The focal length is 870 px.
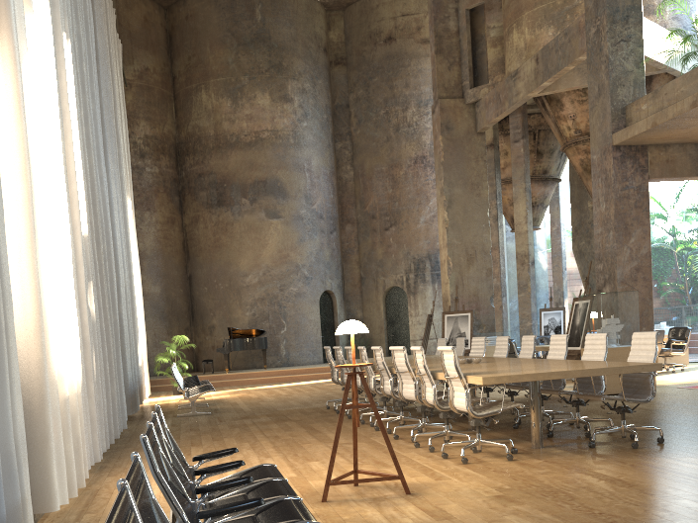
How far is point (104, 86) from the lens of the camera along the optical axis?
15.2 meters

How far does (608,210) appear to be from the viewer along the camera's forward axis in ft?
47.0

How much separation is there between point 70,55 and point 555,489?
679cm

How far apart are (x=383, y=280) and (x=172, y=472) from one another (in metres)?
24.2

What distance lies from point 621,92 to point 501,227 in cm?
815

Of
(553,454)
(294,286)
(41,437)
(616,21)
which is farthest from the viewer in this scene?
(294,286)

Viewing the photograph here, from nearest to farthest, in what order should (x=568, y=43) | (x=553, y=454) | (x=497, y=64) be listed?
(x=553, y=454) → (x=568, y=43) → (x=497, y=64)

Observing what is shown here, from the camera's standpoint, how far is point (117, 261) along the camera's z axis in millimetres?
14551

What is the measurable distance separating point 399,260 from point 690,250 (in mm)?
18473

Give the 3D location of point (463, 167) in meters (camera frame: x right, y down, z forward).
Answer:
(2.69, -2.15, 21.10)

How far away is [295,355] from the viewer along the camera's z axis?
26.5m

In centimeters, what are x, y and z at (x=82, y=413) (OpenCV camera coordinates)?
(-230, 130, 737)

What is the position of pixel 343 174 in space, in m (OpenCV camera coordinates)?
(-0.20, -2.77, 29.23)

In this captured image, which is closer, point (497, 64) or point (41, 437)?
point (41, 437)

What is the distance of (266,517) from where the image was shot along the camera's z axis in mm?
3746

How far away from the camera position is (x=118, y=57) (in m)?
21.0

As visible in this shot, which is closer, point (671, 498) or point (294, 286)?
point (671, 498)

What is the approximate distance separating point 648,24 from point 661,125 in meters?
4.08

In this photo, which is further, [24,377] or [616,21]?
[616,21]

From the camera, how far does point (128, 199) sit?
1881 centimetres

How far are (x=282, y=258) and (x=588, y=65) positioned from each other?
44.0 feet

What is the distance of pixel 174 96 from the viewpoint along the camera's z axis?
28218mm

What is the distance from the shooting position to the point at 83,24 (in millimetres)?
11974
